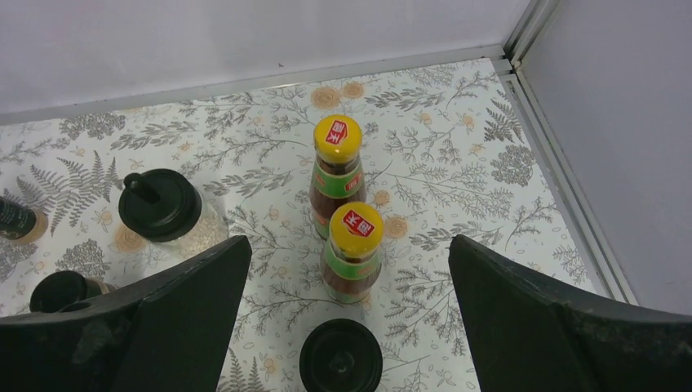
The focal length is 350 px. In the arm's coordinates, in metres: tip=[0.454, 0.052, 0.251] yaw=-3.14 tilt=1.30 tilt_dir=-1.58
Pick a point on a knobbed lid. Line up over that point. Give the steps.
Knobbed lid: at (159, 207)
Spot straight below the gripper: (343, 312)
Gap right in the picture ≈ -0.156 m
Gap up in the picture ≈ 0.070 m
Picture right, in the arm's axes = (cos(yaw), sin(yaw)) = (cos(-3.14), sin(-3.14)) = (-1.000, -0.002)
Picture up, in the arm's axes = (-sin(yaw), cos(yaw)) = (0.002, -1.000)
Move = gap right × picture right + gap up × picture up = -0.156 × (-1.000, -0.002) + 0.070 × (0.002, -1.000) = (0.156, -0.070) m
Goal = tip + move = (0.454, 0.052) + (0.156, -0.070) = (0.610, -0.018) m
Length of the move = √(0.156² + (-0.070)²) = 0.171 m
Already lined up (within 0.02 m)? 0.171 ≥ 0.02, so no
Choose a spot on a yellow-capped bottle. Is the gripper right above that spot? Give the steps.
Yellow-capped bottle: at (337, 185)
Spot straight below the gripper: (343, 312)
Gap right in the picture ≈ -0.006 m
Gap up in the picture ≈ 0.076 m
Picture right, in the arm's axes = (cos(yaw), sin(yaw)) = (cos(-3.14), sin(-3.14)) = (-1.000, -0.002)
Picture up, in the arm's axes = (-sin(yaw), cos(yaw)) = (0.002, -1.000)
Move = gap right × picture right + gap up × picture up = -0.006 × (-1.000, -0.002) + 0.076 × (0.002, -1.000) = (0.006, -0.076) m
Goal = tip + move = (0.454, 0.052) + (0.006, -0.076) = (0.460, -0.024) m
Length of the move = √(0.006² + (-0.076)²) = 0.076 m
Lined up (within 0.02 m)? 0.076 ≥ 0.02, so no
